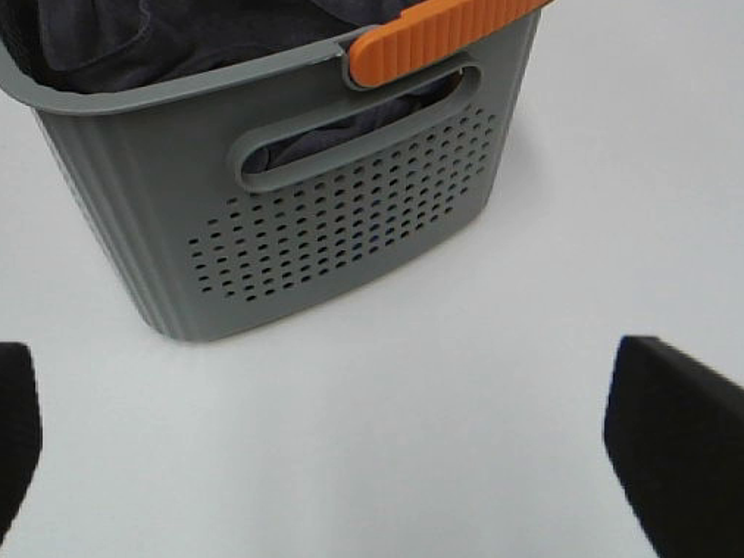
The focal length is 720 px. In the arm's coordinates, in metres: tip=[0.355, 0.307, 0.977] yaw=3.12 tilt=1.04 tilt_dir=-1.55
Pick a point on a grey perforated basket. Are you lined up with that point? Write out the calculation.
Grey perforated basket: pixel (341, 218)
Going straight down, the gripper lands: below the picture
Gap right in the picture ≈ 0.000 m
Gap up in the picture ≈ 0.167 m
Picture right, in the arm's axes = (cos(yaw), sin(yaw)) = (cos(3.12), sin(3.12)) = (-1.000, 0.022)
Picture up, in the arm's axes = (-sin(yaw), cos(yaw)) = (-0.022, -1.000)
Move = gap right × picture right + gap up × picture up = 0.000 × (-1.000, 0.022) + 0.167 × (-0.022, -1.000) = (-0.004, -0.167) m
Goal = tip + move = (0.355, 0.307) + (-0.004, -0.167) = (0.351, 0.140) m
Distance to move = √((-0.004)² + (-0.167)²) = 0.167 m
Lined up (within 0.02 m)? 0.167 ≥ 0.02, so no
